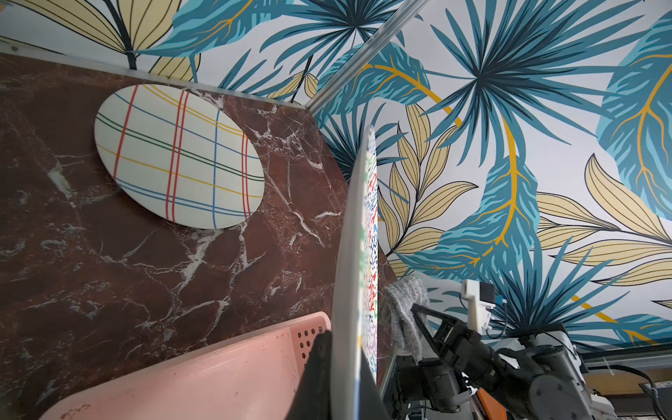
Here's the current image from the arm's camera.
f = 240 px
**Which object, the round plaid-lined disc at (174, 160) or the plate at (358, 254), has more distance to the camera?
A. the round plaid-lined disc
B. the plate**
A

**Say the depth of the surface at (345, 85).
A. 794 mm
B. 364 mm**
A

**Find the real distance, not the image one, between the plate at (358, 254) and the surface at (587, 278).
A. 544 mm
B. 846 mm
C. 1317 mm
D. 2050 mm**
B

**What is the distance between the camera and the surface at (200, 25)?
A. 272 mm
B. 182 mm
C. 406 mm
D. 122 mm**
C

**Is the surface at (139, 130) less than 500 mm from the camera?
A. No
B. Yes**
B

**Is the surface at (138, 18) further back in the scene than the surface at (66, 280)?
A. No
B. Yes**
B

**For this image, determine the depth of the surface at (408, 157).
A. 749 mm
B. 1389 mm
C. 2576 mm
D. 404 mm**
A

